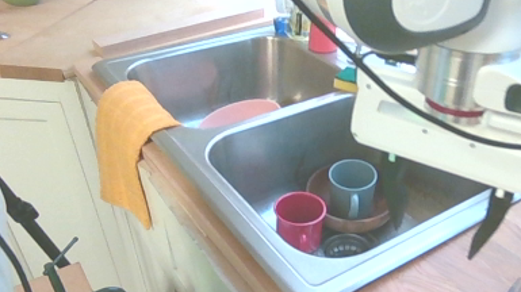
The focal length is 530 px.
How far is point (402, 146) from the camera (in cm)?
49.9
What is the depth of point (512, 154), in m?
0.44
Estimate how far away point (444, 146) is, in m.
0.47
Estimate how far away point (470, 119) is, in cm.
45.1
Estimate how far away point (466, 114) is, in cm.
43.7
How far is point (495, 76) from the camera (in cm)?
39.9
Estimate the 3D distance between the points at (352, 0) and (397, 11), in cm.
2.9
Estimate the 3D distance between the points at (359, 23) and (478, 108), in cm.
14.7
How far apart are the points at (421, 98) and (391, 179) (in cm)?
10.1
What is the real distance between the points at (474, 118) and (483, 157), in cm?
4.0
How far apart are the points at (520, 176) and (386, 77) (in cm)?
14.4
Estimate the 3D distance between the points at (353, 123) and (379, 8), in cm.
19.6
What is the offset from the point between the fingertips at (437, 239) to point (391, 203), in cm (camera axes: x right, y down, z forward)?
-4.9, -3.8, -0.4
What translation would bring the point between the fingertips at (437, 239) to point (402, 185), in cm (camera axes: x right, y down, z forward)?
-4.0, -5.7, -2.3
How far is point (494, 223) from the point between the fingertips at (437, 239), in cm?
7.5
